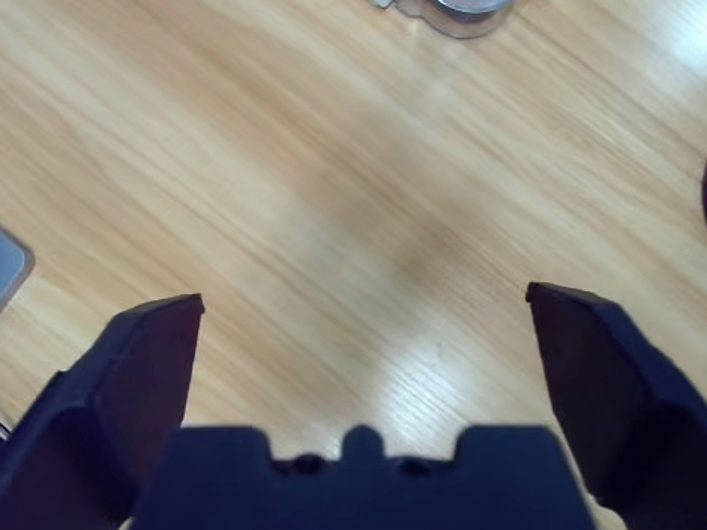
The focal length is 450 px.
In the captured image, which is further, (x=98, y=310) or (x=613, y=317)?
(x=98, y=310)

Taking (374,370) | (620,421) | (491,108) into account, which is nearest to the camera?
(620,421)

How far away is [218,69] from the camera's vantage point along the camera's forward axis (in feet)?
1.035

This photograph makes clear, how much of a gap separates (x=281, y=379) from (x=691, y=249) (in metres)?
0.280

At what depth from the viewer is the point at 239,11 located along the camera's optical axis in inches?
12.62

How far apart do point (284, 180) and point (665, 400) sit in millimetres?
265

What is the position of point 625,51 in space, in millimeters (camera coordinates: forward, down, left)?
(307, -139, -179)

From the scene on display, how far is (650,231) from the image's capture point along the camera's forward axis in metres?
0.291

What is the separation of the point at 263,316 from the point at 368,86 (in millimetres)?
166

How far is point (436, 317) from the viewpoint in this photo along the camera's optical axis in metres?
0.288

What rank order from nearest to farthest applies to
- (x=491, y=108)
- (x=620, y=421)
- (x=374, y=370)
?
(x=620, y=421), (x=374, y=370), (x=491, y=108)

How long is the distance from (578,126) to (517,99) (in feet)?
0.144

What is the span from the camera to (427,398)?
28.1cm

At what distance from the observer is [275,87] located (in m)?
0.313

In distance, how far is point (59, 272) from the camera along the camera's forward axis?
30.1cm

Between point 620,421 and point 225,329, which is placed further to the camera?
point 225,329

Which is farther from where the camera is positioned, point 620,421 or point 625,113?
point 625,113

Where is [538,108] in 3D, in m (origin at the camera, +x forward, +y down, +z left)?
(0.304, -0.101, -0.121)

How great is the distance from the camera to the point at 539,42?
1.018ft

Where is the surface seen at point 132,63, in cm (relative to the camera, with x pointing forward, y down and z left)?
(31.8, -13.3, 14.7)

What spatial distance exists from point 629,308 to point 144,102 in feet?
1.138

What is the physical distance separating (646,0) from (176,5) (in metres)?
0.313

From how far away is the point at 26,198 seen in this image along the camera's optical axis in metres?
0.308
